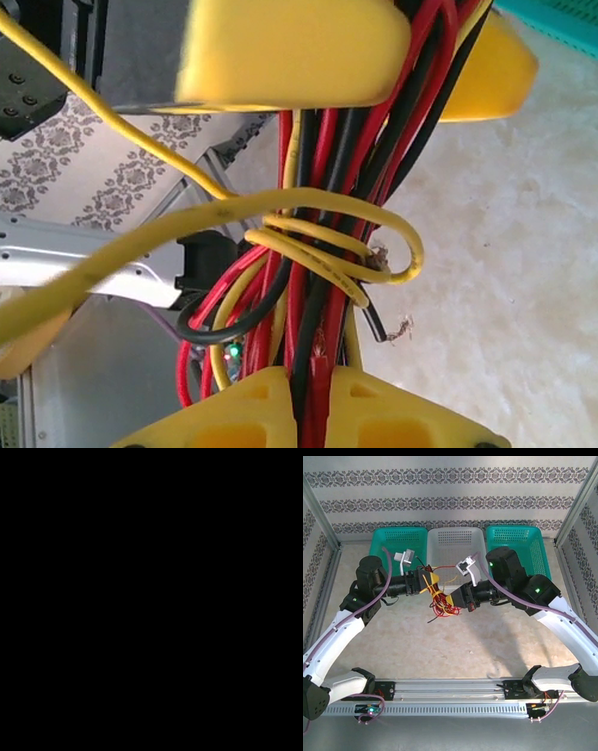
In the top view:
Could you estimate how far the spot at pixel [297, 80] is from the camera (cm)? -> 7.9 cm.
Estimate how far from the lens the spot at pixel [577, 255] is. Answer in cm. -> 39.6 cm.
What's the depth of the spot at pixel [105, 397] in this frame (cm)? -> 71.6 cm.
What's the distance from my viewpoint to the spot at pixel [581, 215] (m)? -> 0.405 m.
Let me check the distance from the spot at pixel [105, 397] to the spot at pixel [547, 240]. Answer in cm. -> 64.8 cm.
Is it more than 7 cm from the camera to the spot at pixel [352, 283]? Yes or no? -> Yes.
